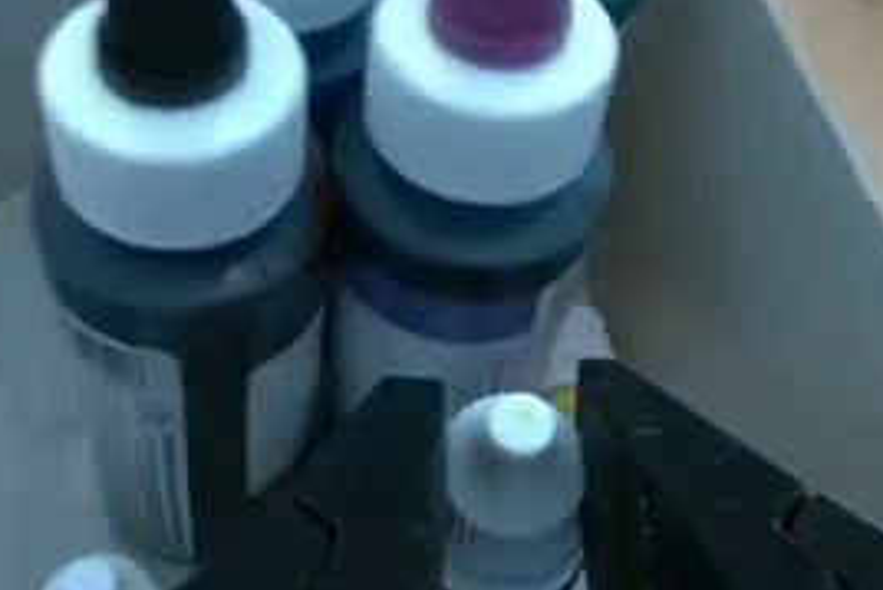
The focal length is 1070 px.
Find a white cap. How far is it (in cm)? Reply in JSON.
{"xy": [176, 176], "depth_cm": 10.5}
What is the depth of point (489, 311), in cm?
12.5
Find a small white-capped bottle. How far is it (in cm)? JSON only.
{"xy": [512, 558], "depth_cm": 9.9}
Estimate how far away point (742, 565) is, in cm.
6.5
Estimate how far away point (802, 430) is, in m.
0.146
